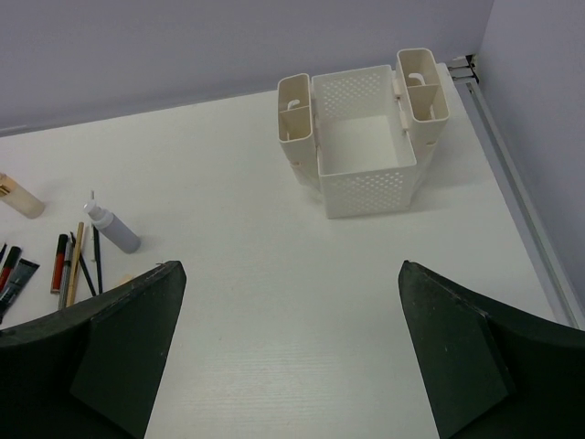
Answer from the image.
**Question:** Please determine whether pixel [569, 75] is closer to the camera than pixel [473, 43].
**Answer:** Yes

**Question:** How much is the distance from pixel [216, 325] to the amber bottle at [20, 200] in centimetres?
**Answer:** About 41.9 cm

**Question:** Distance of pixel [455, 130] relative to pixel [303, 16] in centimetres?
**Answer:** About 32.2 cm

**Question:** Estimate the distance from the camera to pixel [342, 259]. Measure in centimetres.
**Answer:** About 48.8 cm

**Question:** Measure how much further back pixel [303, 16] is relative to pixel [216, 325]. Measure in centimetres.
**Answer:** About 14.6 cm

